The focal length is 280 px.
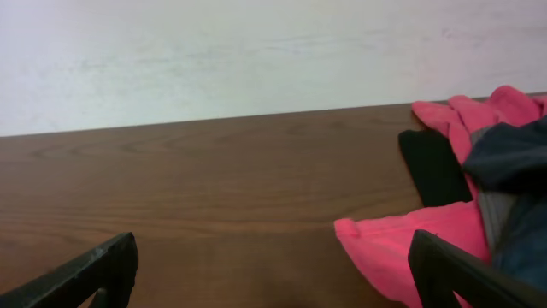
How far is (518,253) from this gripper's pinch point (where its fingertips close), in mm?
205

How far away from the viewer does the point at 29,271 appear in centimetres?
30.6

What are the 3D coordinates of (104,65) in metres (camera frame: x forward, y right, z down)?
(0.569, -0.344, -0.181)

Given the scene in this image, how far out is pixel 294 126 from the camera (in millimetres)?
549

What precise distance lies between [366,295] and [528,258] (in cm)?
12.1

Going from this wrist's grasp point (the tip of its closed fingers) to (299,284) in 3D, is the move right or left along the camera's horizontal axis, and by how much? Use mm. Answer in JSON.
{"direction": "right", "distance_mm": 27}

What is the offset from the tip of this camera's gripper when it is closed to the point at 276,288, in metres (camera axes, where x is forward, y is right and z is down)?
(0.165, 0.005, 0.093)

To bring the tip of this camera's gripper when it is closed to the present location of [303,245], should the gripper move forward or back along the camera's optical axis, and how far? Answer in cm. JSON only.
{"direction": "forward", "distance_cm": 20.5}

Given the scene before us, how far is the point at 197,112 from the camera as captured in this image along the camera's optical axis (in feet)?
2.02

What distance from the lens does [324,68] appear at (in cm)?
55.4

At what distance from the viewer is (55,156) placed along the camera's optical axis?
0.54 metres

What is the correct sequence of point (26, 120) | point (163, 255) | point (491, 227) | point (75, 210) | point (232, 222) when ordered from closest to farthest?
point (491, 227) < point (163, 255) < point (232, 222) < point (75, 210) < point (26, 120)

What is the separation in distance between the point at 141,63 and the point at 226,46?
0.18 metres

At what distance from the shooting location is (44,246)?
0.34 meters

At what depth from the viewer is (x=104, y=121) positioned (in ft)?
2.08

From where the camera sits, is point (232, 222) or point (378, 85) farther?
point (378, 85)

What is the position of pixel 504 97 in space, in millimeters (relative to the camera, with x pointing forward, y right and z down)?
(464, 395, -93)

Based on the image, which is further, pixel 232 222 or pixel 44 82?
pixel 44 82

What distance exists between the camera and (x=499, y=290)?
2.38 inches

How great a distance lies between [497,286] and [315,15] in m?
0.53

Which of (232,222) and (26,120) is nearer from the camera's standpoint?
(232,222)

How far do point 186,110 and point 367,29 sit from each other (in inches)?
15.87

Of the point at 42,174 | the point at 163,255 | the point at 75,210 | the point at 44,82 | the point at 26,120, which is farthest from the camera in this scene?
the point at 26,120

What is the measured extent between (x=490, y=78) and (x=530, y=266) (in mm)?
514

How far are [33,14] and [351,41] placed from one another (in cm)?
61.0

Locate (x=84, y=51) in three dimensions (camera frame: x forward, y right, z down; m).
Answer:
(0.557, -0.379, -0.205)

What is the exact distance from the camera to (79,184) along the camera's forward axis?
448 millimetres
